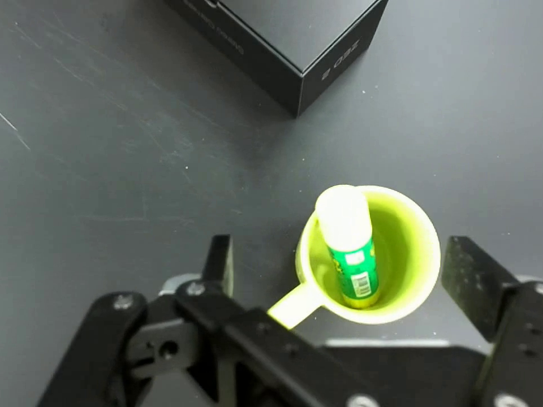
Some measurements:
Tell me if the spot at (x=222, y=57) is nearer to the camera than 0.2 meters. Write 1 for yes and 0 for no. 0
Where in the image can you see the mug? (x=422, y=271)
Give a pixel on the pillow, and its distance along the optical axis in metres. The camera can't see the pillow from here.
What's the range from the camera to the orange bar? I can't spot any orange bar.
